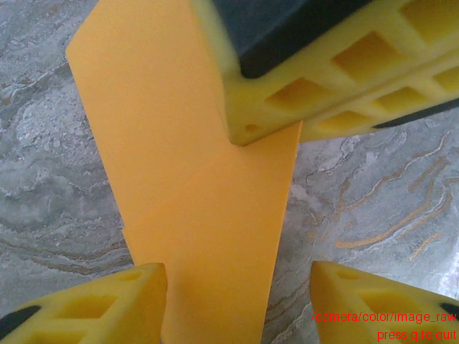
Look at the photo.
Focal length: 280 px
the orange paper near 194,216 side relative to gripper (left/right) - left
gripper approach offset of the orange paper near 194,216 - 1.4 cm
